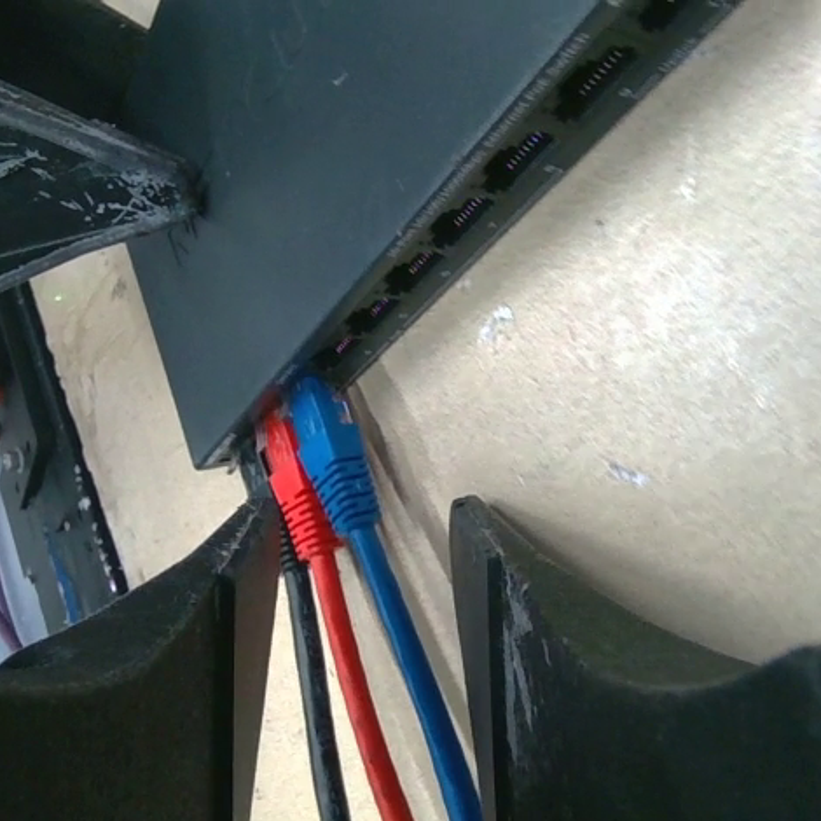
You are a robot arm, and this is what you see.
In gripper-forward terms, how far away is the red plug located at <315, 542> from the tips (cm)?
1.3 centimetres.
To center the gripper on the red plug located at <315, 542>, go left or right?
1: right
2: left
2
